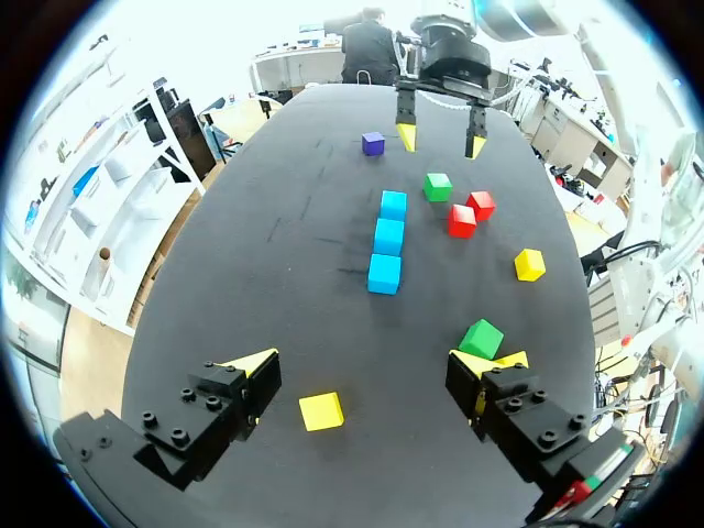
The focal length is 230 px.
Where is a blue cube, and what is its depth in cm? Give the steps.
Pixel: (385, 268)
Edge pixels: (382, 292), (386, 255)
Apparent size = √((386 − 382)² + (292 − 255)²) = 37 px
Actual size ≈ 3.8 cm
Distance from the camera = focal length × actual size / apparent size = 230 × 3.8 / 37 = 23.6 cm
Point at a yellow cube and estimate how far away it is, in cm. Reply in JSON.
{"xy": [321, 409], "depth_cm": 16.5}
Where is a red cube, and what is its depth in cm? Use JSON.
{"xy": [463, 224], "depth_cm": 26.2}
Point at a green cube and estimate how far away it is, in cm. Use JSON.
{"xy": [438, 186], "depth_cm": 28.9}
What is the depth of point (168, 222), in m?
1.111
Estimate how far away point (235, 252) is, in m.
0.273
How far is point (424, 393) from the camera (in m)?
0.197
